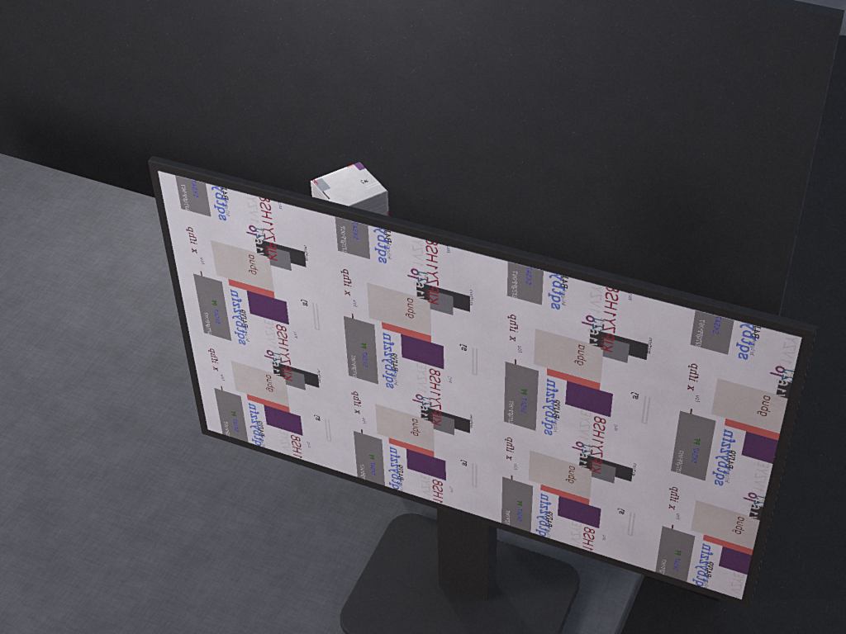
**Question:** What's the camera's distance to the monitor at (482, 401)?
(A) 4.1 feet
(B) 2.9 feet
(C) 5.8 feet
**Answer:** (A) 4.1 feet

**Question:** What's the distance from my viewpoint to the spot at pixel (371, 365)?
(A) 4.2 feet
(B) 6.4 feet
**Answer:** (A) 4.2 feet

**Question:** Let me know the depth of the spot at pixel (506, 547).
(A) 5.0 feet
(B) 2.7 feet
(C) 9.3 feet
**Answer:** (A) 5.0 feet

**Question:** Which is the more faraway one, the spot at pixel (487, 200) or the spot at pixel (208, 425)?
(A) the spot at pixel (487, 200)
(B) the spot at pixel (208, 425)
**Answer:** (A) the spot at pixel (487, 200)

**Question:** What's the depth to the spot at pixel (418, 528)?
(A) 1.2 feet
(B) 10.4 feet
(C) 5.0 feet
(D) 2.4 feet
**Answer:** (C) 5.0 feet

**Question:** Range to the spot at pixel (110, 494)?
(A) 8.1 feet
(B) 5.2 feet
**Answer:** (B) 5.2 feet

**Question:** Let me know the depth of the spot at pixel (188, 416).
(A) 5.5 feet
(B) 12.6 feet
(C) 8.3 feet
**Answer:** (A) 5.5 feet

